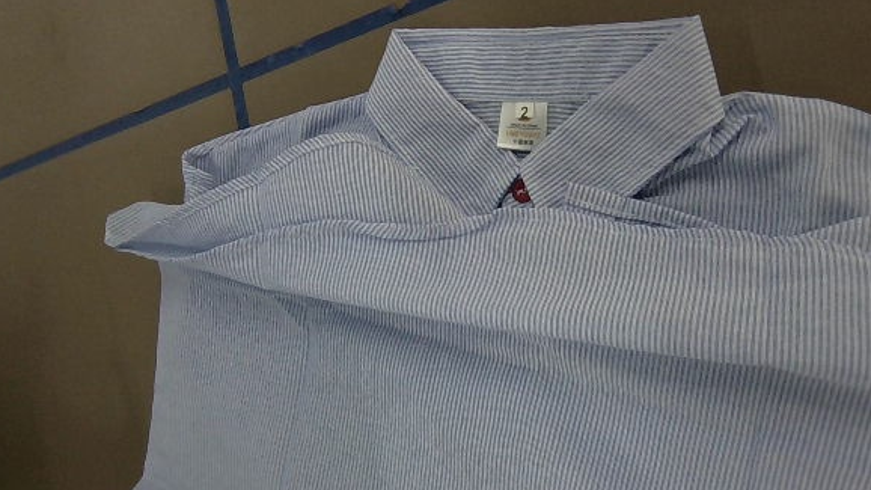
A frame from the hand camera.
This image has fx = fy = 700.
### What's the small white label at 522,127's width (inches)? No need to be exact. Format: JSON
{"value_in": 1}

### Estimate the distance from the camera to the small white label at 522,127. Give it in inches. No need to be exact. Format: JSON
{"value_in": 14}

